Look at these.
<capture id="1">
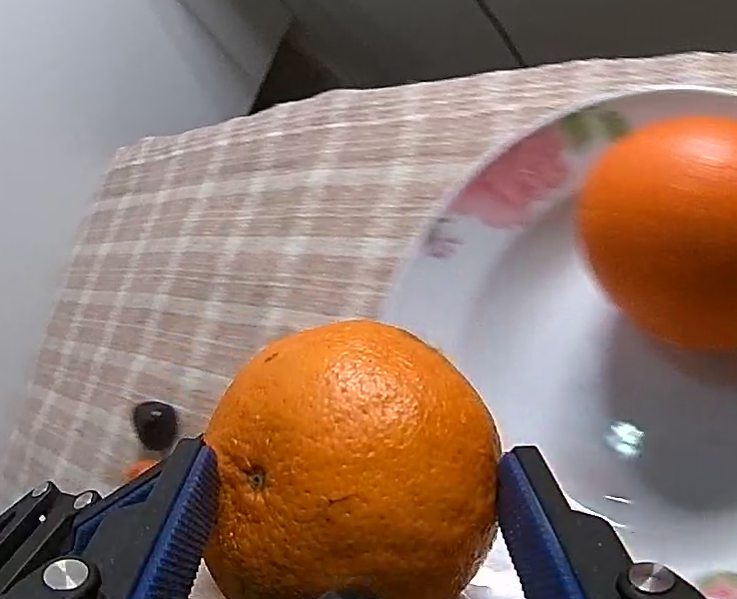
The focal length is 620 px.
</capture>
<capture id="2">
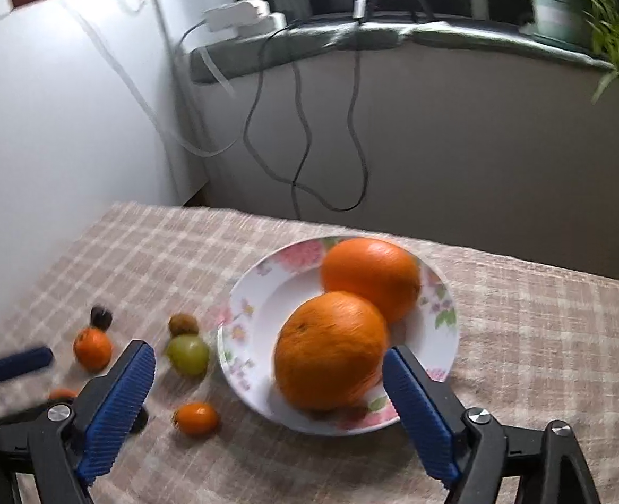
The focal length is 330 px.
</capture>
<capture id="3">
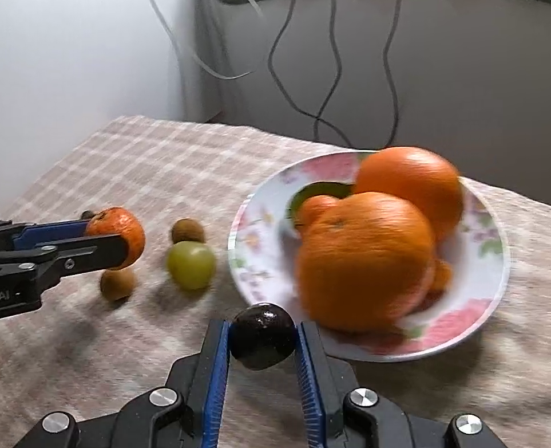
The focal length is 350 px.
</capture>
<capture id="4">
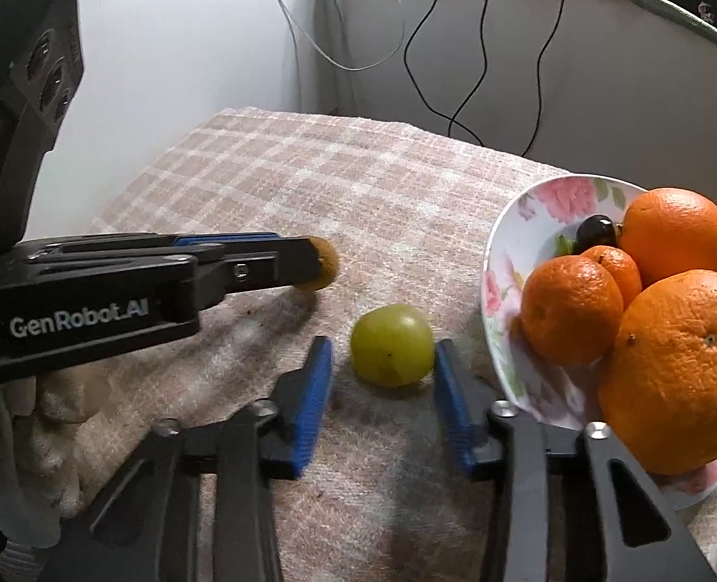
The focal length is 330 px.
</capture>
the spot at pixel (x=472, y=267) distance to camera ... 16 centimetres.
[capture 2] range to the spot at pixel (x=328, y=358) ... 17 centimetres.
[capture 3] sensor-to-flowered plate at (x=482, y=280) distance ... 18 centimetres.
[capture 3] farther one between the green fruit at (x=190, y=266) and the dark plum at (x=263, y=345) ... The green fruit.
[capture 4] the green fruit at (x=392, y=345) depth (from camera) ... 11 centimetres.
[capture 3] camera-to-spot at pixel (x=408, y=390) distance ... 16 centimetres.
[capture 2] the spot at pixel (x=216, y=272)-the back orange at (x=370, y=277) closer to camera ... The back orange at (x=370, y=277).
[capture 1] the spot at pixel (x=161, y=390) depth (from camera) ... 32 centimetres.
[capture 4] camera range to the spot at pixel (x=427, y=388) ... 13 centimetres.
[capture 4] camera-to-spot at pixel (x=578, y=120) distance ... 36 centimetres.
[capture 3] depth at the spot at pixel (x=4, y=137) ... 36 centimetres.
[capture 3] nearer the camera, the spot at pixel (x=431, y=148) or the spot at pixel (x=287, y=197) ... The spot at pixel (x=287, y=197).
